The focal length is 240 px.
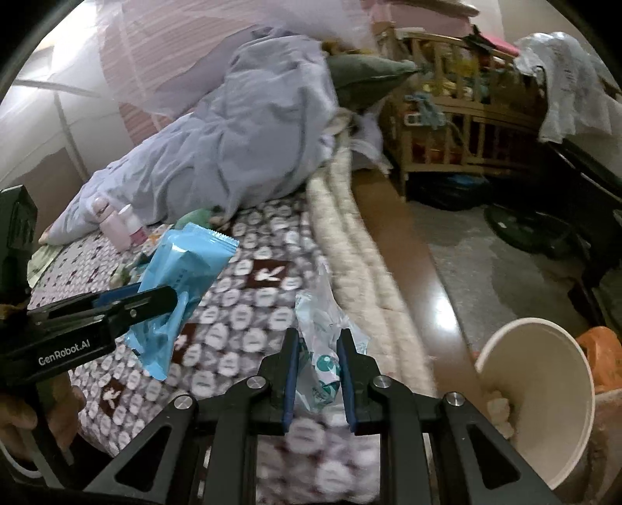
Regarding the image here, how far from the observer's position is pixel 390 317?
18.4 cm

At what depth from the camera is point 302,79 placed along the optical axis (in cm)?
25.2

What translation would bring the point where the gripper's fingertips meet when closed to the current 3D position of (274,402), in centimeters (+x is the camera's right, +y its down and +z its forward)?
(-1.4, 0.5, -5.9)

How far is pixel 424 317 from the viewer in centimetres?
20.5

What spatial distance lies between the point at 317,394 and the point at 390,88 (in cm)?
49.1

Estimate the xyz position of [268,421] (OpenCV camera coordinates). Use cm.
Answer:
(-1.4, 4.4, 6.3)

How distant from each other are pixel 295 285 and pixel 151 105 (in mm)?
551

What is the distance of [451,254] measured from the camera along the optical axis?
0.82 meters

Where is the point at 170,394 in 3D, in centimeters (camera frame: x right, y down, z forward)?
(-14.6, 12.3, 19.2)

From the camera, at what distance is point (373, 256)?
239 mm

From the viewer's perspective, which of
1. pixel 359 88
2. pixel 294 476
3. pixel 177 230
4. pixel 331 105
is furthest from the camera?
pixel 359 88

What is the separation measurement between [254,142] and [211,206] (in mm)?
137

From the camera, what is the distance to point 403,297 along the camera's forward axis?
0.22 meters

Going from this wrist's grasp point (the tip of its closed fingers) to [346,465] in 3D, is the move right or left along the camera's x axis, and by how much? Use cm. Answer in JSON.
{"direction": "right", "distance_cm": 2.0}

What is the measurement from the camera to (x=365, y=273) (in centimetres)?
21.4

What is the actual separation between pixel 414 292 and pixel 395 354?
8.4 centimetres

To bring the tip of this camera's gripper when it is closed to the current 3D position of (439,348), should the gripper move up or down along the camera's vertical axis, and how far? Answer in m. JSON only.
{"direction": "down", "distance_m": 0.027}

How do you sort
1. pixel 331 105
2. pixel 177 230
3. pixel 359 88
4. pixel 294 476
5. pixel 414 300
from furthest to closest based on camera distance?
pixel 359 88, pixel 331 105, pixel 414 300, pixel 177 230, pixel 294 476

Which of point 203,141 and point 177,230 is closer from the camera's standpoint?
point 177,230

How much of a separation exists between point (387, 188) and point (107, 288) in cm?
60.7

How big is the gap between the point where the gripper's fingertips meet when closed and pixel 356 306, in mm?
74

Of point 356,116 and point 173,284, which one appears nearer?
point 173,284

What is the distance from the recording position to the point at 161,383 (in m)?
0.21

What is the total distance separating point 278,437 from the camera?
13.7 cm

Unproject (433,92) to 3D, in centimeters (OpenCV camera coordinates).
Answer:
(46.1, -70.2, 62.8)

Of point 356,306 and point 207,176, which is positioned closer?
point 356,306

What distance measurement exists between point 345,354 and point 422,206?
1.13 meters
